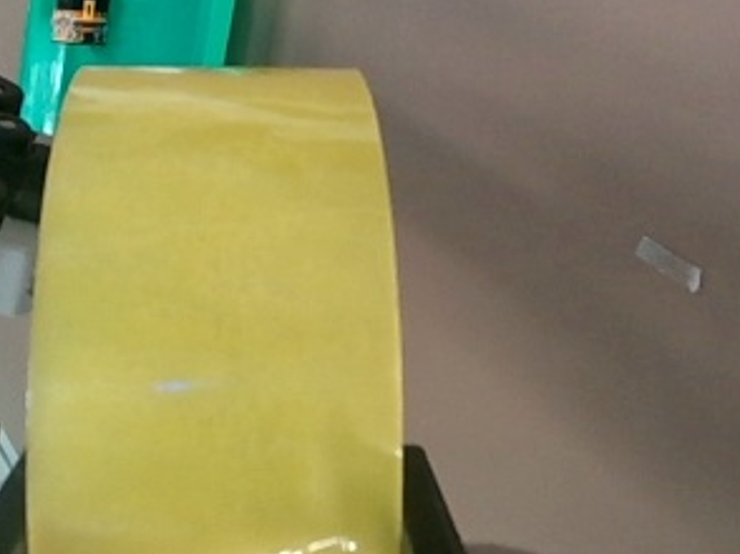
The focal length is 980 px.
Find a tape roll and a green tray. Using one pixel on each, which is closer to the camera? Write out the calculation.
Tape roll: pixel (217, 401), depth ≈ 13.3 cm
Green tray: pixel (172, 11), depth ≈ 65.4 cm
Compare the depths: 13.3 < 65.4
Answer: tape roll
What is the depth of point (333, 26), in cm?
52.2
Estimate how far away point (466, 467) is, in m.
0.444
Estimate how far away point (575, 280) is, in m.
0.397
